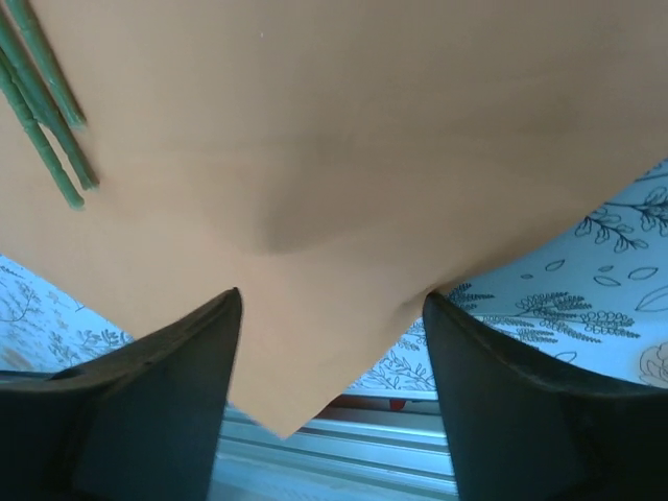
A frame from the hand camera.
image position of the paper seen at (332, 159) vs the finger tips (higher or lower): Higher.
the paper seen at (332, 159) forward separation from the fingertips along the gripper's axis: 0.02 m.
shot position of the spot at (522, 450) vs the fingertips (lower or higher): Lower.
